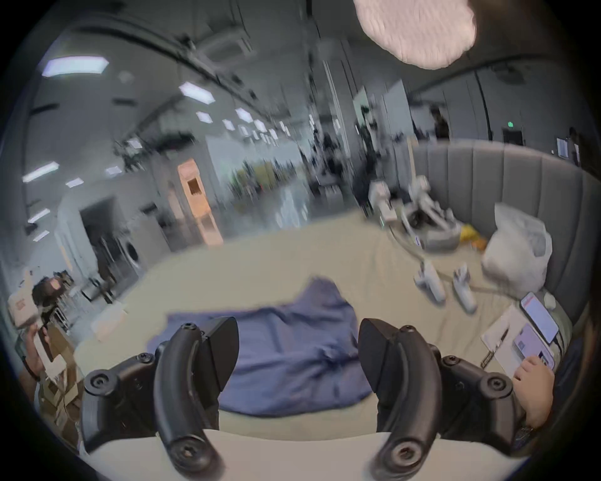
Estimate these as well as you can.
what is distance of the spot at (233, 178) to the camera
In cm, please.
699.7

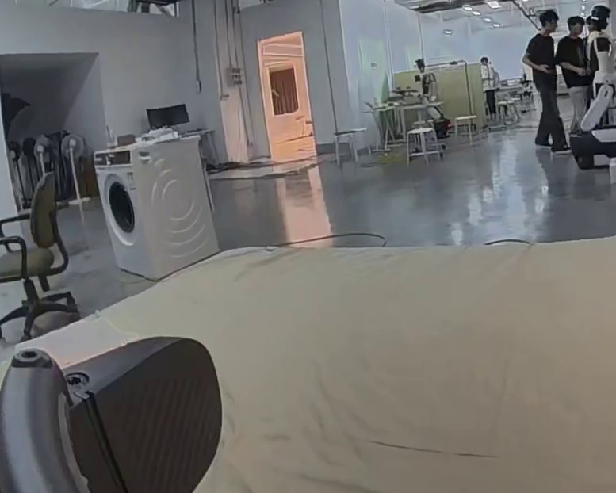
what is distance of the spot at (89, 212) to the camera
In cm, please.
627.3

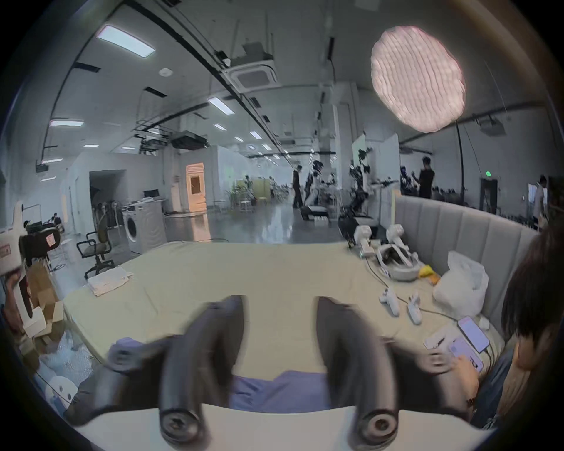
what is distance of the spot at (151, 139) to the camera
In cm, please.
514.7

